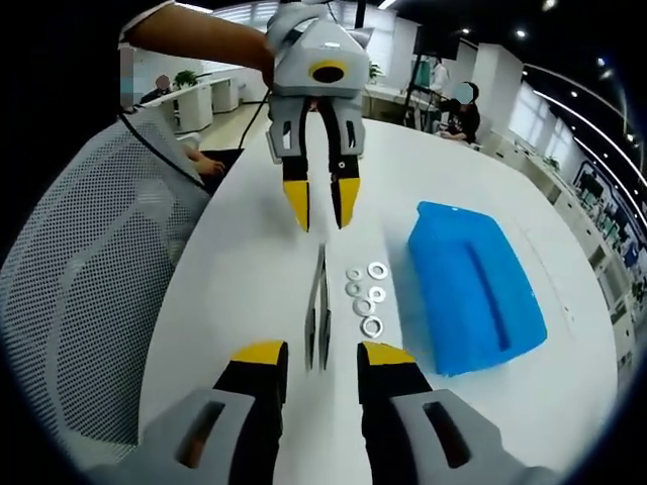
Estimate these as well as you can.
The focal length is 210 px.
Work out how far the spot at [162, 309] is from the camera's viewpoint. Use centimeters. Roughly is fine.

14

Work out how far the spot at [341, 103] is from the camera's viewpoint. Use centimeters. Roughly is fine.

16

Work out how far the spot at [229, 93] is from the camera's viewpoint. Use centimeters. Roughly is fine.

283

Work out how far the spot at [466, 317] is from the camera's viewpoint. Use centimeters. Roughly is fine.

17

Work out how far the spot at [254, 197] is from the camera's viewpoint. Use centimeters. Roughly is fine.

26

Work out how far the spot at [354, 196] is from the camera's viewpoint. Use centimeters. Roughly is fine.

19

